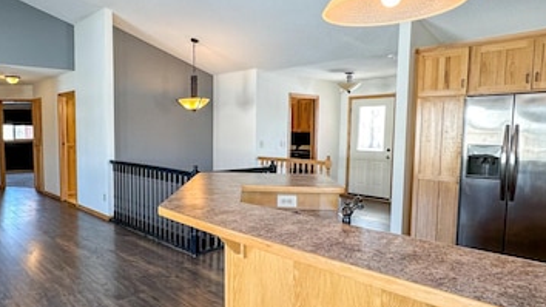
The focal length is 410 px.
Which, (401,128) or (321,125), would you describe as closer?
(401,128)

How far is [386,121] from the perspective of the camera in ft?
26.0

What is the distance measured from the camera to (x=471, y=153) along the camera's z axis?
4.34 metres

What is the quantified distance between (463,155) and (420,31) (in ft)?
4.36

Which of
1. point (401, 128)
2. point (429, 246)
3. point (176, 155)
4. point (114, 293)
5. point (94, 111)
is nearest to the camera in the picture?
point (429, 246)

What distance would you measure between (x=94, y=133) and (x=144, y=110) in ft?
3.77

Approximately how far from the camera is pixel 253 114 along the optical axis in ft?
23.3

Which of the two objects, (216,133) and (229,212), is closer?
(229,212)

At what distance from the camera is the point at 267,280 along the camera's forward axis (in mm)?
1762

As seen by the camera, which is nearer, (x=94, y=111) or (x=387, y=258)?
(x=387, y=258)

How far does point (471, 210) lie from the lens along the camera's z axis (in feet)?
14.3

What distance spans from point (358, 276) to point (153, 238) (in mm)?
4006

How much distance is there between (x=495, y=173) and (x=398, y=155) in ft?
2.78

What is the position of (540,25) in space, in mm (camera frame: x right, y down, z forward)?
(2307, -1132, 4242)

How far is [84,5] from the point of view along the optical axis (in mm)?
5427

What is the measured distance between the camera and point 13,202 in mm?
6640

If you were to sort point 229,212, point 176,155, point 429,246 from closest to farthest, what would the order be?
1. point 429,246
2. point 229,212
3. point 176,155

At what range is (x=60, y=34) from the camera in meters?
6.02

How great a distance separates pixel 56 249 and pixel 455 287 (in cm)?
422

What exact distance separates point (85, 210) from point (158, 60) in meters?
2.77

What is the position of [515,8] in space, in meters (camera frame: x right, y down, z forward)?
(2.04, -1.25, 4.11)

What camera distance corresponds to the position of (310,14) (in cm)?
478

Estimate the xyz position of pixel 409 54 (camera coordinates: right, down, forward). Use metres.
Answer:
(1.31, -0.99, 4.53)
